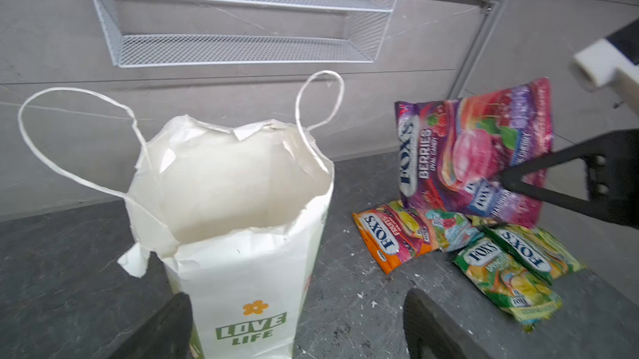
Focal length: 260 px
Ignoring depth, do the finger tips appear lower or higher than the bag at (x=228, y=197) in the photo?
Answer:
The finger tips are lower in the photo.
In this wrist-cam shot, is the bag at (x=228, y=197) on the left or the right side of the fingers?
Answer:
The answer is left.
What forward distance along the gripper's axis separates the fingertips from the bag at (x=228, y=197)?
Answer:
Close to 291mm.
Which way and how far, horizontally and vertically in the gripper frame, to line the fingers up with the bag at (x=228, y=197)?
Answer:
Shift 110mm left and 146mm down.
